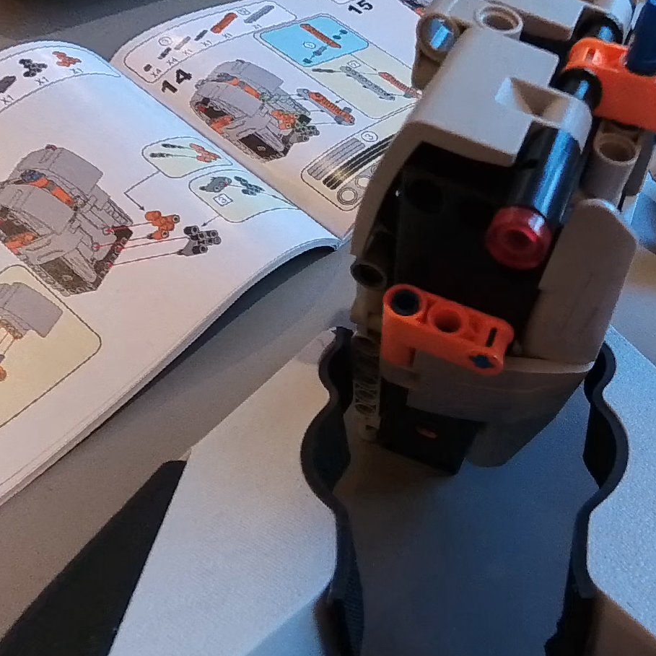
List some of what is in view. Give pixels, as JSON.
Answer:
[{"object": "model", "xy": [499, 200]}]

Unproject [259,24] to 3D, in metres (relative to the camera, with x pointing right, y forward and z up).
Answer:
(-0.023, 0.275, 0.127)

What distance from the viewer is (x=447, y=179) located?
8.1cm

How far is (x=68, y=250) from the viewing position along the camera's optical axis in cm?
20.2

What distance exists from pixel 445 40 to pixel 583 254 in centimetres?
4.1

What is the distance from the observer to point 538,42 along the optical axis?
3.70 inches

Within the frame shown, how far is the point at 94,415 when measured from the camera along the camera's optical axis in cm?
17.7

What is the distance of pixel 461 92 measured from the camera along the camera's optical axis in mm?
80

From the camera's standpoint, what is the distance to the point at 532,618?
0.457ft

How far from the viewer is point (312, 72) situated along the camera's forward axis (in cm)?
25.5

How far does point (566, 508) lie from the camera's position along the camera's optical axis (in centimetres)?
15.5

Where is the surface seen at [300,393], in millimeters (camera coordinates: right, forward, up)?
(-3, 111, -13)
